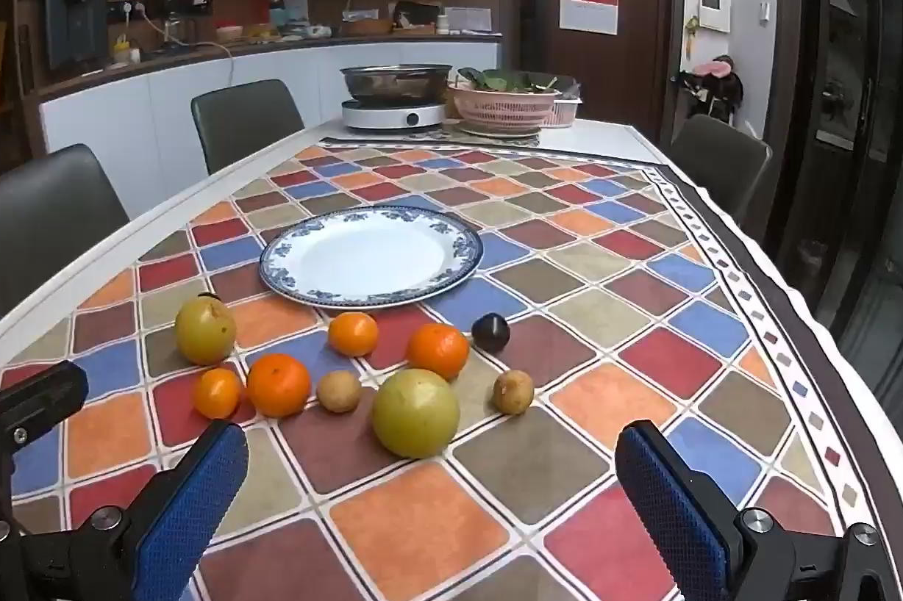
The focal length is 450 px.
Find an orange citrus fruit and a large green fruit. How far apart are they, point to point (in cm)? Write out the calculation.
Orange citrus fruit: pixel (438, 347), depth ≈ 28.3 cm
Large green fruit: pixel (414, 411), depth ≈ 22.8 cm
Difference in the image plane ≈ 2.9 cm
Depth difference = 28.3 - 22.8 = 5.5 cm
Total distance = sqrt(difference in the image plane^2 + depth difference^2) = sqrt(2.9^2 + 5.5^2) = 6.2 cm
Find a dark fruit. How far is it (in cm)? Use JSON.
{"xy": [491, 331], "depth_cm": 31.6}
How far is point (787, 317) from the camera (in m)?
0.36
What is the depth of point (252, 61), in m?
1.50
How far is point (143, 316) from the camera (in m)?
0.36
